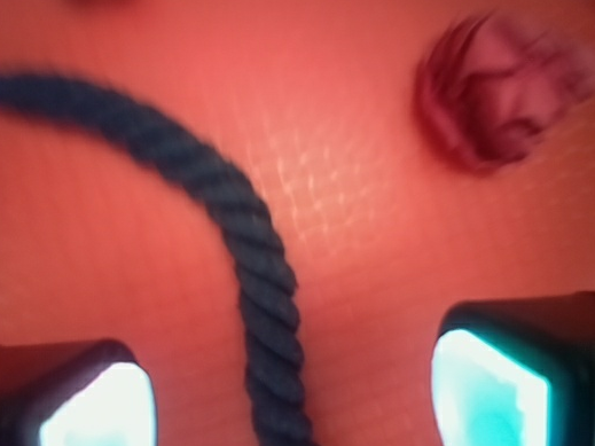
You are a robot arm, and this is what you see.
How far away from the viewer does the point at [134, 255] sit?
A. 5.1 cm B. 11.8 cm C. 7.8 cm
B.
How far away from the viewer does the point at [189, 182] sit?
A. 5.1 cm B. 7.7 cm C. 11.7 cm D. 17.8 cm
C.
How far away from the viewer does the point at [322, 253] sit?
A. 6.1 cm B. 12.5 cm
B.
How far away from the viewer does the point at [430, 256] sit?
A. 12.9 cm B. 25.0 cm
A.
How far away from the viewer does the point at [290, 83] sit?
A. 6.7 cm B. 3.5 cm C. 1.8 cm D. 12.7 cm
D.
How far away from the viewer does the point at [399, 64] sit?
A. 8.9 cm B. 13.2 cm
B.
